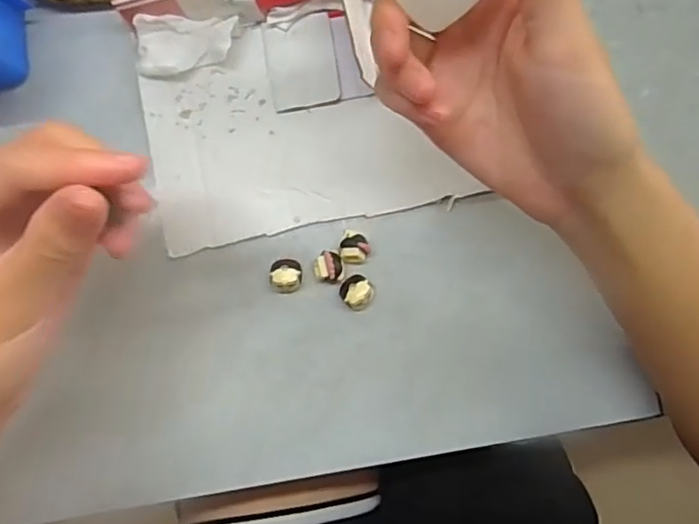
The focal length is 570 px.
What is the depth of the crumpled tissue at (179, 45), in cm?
30.5
